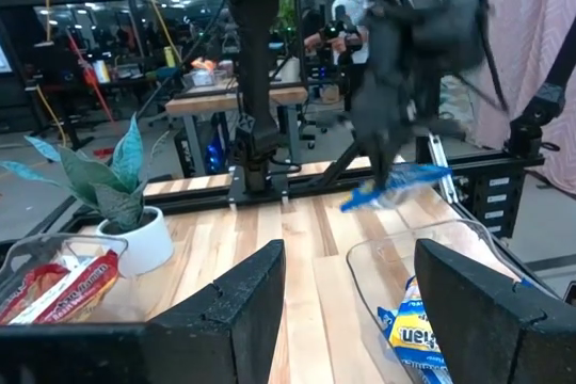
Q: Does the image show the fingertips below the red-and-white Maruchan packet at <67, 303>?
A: no
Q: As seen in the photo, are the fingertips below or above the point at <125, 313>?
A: above
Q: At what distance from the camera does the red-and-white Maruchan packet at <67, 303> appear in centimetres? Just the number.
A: 34.2
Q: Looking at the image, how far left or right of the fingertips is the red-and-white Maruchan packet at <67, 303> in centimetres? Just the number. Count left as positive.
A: +26.3
